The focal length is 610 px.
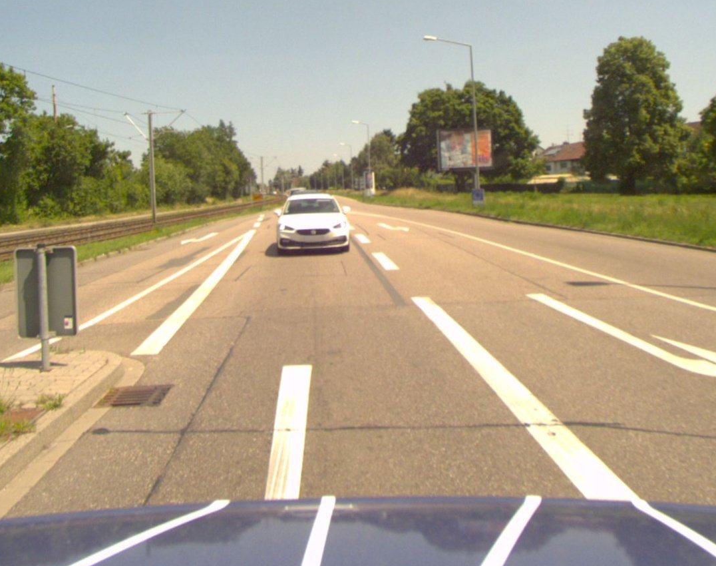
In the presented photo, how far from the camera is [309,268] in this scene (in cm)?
1289

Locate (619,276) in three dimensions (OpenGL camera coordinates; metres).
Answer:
(4.55, 0.16, -10.99)

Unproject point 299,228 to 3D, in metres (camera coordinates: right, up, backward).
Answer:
(-1.42, 1.32, -14.21)

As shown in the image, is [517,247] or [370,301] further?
[517,247]

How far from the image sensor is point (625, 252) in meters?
14.6

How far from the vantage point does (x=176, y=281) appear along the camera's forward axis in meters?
12.2

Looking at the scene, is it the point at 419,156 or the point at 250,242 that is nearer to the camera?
the point at 250,242

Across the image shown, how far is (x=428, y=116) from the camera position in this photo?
249ft

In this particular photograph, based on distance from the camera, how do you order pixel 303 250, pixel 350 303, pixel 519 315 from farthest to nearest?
pixel 303 250 → pixel 350 303 → pixel 519 315

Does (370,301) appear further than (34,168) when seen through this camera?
No

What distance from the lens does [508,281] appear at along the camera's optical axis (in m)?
10.7

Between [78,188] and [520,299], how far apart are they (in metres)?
48.5

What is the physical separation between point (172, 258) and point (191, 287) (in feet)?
20.0

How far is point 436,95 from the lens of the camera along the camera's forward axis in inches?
2977

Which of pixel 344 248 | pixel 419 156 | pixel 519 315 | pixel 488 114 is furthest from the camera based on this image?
pixel 419 156

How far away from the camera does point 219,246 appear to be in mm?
19714

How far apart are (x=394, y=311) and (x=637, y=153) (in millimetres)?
52906

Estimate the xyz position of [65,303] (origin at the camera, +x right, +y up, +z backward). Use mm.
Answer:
(-2412, -156, -4935)

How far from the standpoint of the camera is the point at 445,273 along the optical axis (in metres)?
11.8

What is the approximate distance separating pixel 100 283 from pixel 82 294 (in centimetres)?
128

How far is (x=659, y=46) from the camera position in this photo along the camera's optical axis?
176 ft

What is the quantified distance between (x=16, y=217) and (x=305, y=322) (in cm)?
4004

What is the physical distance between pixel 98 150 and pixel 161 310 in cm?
4943
